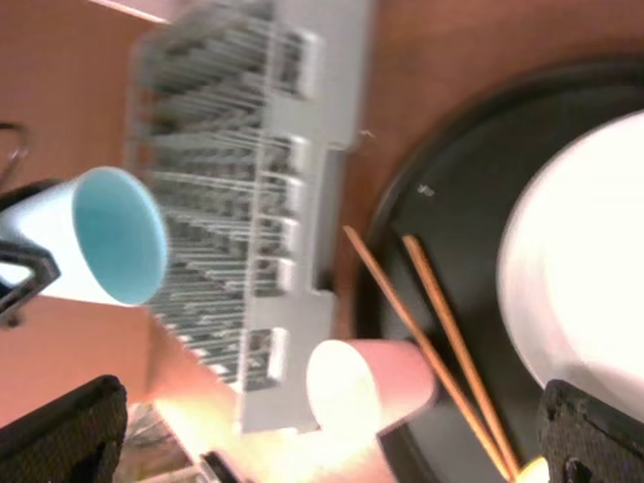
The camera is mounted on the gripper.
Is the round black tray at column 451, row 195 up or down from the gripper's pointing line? down
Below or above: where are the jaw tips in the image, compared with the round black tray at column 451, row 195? Below
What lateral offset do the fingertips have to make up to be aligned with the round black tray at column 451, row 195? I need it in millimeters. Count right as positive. 97
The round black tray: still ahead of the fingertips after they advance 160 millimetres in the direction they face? Yes
